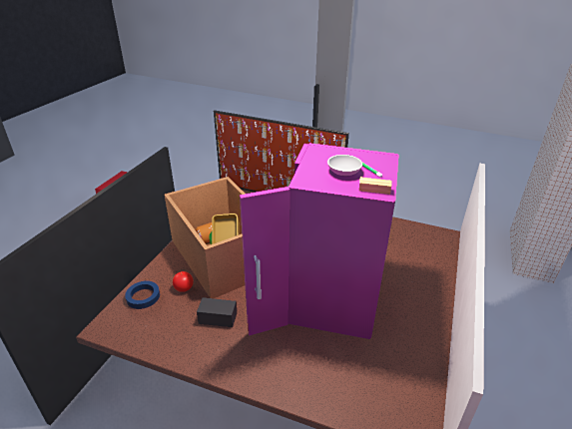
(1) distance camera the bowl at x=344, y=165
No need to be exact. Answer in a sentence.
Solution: In camera coordinates, the bowl at x=344, y=165 has a depth of 1.2 meters.
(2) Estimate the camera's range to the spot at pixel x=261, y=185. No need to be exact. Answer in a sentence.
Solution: The camera sees the spot at pixel x=261, y=185 at a depth of 1.8 meters.
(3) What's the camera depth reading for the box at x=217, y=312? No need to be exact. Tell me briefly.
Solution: The depth of the box at x=217, y=312 is 1.4 meters.
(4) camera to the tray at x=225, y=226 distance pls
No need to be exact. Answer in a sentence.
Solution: The image puts the tray at x=225, y=226 at a depth of 1.5 meters.
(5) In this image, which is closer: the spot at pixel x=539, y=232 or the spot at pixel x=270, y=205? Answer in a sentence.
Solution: In this photo, of the spot at pixel x=539, y=232 and the spot at pixel x=270, y=205, the one closer to the camera is the spot at pixel x=270, y=205.
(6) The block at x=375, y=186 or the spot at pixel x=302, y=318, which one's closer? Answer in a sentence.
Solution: Between the spot at pixel x=302, y=318 and the block at x=375, y=186, the one closer to the camera is the block at x=375, y=186.
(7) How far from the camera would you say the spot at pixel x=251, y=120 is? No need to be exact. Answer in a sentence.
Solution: The spot at pixel x=251, y=120 lies at roughly 1.7 meters from the camera.
